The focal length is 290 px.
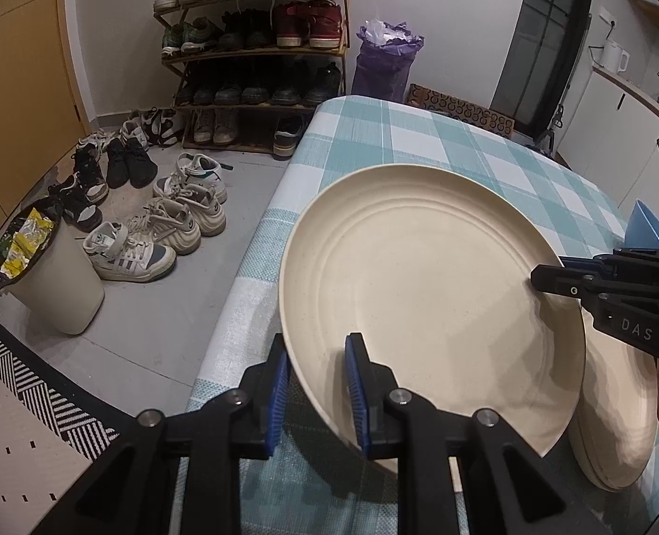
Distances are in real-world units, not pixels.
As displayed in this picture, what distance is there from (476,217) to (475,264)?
0.131 feet

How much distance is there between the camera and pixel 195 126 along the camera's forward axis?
3.430 feet

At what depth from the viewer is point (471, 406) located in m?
0.124

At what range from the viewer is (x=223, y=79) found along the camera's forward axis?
2.877ft

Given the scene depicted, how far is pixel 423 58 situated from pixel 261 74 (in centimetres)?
63.2

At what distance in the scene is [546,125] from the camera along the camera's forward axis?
1.388 meters

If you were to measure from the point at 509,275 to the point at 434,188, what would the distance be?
8.2cm

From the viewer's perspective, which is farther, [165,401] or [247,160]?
[247,160]

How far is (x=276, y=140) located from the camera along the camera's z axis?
101.2cm

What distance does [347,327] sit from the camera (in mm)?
139

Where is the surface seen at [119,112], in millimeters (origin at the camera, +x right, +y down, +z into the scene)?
(-1233, -921, 1175)

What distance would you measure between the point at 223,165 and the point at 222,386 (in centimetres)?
86.6

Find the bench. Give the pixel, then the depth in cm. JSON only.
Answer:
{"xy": [368, 133], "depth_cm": 34.9}

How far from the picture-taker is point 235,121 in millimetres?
1035

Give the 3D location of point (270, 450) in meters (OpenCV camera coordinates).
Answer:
(-0.015, 0.048, 0.064)

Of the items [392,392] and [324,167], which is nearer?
[392,392]

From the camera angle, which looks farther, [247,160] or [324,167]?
[247,160]

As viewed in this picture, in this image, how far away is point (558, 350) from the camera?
0.137 metres
